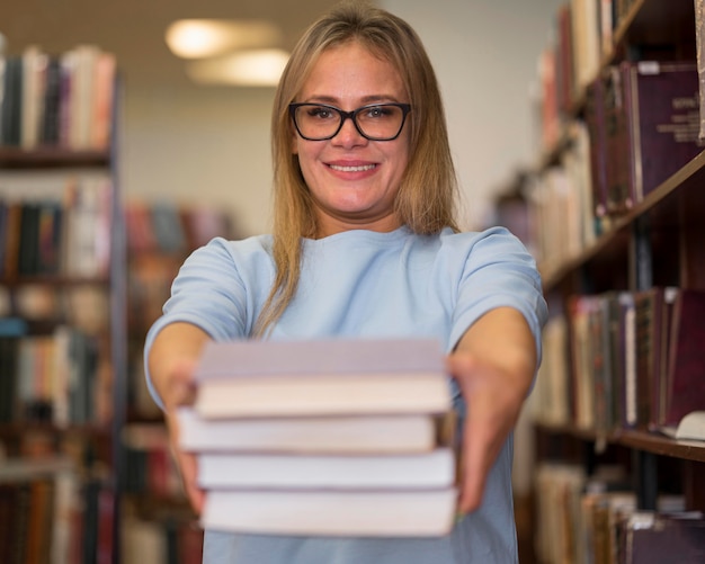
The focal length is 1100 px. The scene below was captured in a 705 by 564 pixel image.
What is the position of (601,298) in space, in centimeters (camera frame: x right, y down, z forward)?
(57, 4, 249)

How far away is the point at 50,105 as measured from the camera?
3688 mm

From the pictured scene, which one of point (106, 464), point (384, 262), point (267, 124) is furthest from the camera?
point (267, 124)

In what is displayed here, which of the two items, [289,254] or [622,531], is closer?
[289,254]

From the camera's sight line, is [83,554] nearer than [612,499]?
No

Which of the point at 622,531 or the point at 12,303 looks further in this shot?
the point at 12,303

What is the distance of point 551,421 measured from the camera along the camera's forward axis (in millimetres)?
3676

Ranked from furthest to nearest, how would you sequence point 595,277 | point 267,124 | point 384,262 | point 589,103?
1. point 267,124
2. point 595,277
3. point 589,103
4. point 384,262

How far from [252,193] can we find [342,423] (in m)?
6.43

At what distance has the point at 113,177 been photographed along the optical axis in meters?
3.71

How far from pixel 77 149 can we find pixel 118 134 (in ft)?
0.55

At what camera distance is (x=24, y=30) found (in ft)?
18.6

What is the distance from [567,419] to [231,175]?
4333mm

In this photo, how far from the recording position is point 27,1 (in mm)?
5383

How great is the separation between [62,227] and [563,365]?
1.75 meters

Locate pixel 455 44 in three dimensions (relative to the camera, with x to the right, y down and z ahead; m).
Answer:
(0.48, -1.11, 5.15)

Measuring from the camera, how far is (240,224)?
7043mm

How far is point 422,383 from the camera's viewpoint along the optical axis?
80 cm

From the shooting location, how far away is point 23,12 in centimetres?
549

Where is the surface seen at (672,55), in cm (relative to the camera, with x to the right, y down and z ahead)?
(66, -47, 227)

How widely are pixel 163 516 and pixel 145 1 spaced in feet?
8.25

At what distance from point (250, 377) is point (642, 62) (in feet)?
4.88

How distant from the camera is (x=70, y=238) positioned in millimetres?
3756
